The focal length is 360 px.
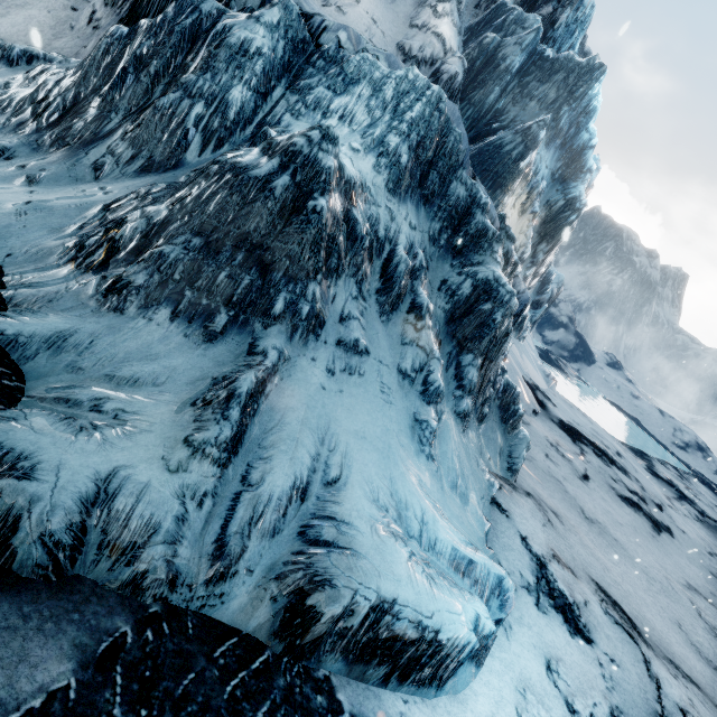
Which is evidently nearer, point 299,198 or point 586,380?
point 299,198

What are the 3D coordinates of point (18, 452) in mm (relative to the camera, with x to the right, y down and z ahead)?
(-2310, 636, 2436)

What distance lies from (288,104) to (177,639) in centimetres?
728

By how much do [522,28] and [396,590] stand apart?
26.4 metres

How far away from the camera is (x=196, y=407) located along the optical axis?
3.30 m

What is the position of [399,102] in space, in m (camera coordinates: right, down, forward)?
(0.73, -4.59, 6.43)

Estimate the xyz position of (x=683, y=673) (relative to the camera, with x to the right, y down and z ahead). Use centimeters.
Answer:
(534, 518, 589)

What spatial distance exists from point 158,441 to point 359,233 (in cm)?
369

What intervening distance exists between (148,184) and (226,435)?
3.84 meters

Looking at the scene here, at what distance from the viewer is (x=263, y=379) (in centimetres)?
375

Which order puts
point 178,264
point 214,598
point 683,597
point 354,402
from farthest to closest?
point 683,597
point 354,402
point 178,264
point 214,598

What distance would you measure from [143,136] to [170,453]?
16.7ft

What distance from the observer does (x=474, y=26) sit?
66.0 ft

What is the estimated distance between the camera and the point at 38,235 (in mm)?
4387

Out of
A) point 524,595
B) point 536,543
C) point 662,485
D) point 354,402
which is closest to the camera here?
point 354,402

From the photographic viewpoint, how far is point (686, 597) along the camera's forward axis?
8.37m

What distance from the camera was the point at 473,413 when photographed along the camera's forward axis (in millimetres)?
7152

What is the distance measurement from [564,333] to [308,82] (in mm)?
51168

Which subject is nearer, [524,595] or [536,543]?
[524,595]

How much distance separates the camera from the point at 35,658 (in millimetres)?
1986

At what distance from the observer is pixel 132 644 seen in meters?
2.31

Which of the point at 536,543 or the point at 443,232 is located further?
the point at 443,232

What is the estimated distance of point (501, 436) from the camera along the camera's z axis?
802 centimetres
